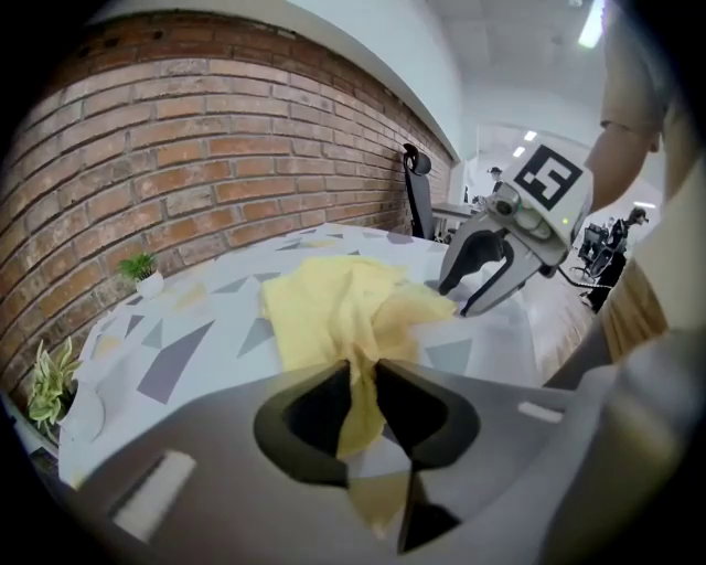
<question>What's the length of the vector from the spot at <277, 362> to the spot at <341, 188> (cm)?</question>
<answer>65.9 cm.</answer>
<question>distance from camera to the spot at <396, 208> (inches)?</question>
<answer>39.9 in.</answer>
